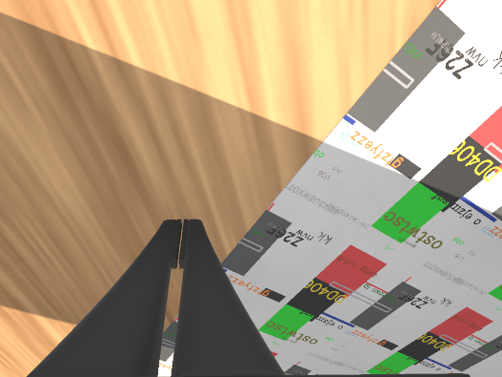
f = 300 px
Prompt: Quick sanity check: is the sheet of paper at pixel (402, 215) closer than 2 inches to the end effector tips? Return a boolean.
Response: False

